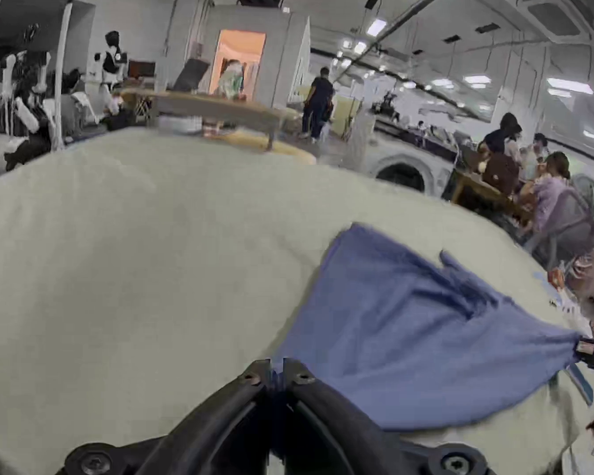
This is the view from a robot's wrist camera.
camera range gap the spot at pixel [135, 64] over the spot at pixel [158, 141] = 2.5 meters
farther item, the spot at pixel [92, 114] vs the spot at pixel [269, 33] = The spot at pixel [269, 33]
the spot at pixel [249, 172] depth (from camera) = 0.7 meters
further back: the spot at pixel [87, 223] or the spot at pixel [258, 56] = The spot at pixel [258, 56]
